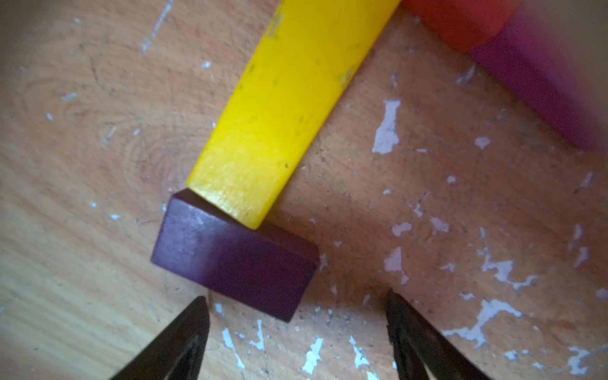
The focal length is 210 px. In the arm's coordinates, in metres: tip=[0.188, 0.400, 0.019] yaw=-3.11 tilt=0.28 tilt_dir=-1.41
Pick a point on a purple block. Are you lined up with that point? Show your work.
Purple block: at (235, 262)
Spot straight below the gripper: (299, 299)
Offset right in the picture ≈ -0.024 m
Offset up in the picture ≈ 0.025 m
Picture right, in the arm's axes = (cos(yaw), sin(yaw)) = (cos(-3.11), sin(-3.11)) = (-1.000, -0.032)
Picture up, in the arm's axes = (-sin(yaw), cos(yaw)) = (0.032, -1.000)
Move = offset right × picture right + offset up × picture up = -0.024 × (-1.000, -0.032) + 0.025 × (0.032, -1.000) = (0.025, -0.024) m
New position = tip + move = (0.188, 0.400) + (0.025, -0.024) = (0.213, 0.376) m
Distance to move = √(0.025² + (-0.024)²) = 0.035 m
Lined up (within 0.02 m)? 0.035 ≥ 0.02, so no
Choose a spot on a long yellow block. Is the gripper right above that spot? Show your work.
Long yellow block: at (290, 98)
Spot straight below the gripper: (299, 299)
Offset right in the picture ≈ -0.002 m
Offset up in the picture ≈ 0.080 m
Picture right, in the arm's axes = (cos(yaw), sin(yaw)) = (cos(-3.11), sin(-3.11)) = (-1.000, -0.032)
Picture up, in the arm's axes = (-sin(yaw), cos(yaw)) = (0.032, -1.000)
Move = offset right × picture right + offset up × picture up = -0.002 × (-1.000, -0.032) + 0.080 × (0.032, -1.000) = (0.005, -0.080) m
New position = tip + move = (0.188, 0.400) + (0.005, -0.080) = (0.193, 0.320) m
Distance to move = √(0.005² + (-0.080)²) = 0.080 m
Lined up (within 0.02 m)? 0.080 ≥ 0.02, so no
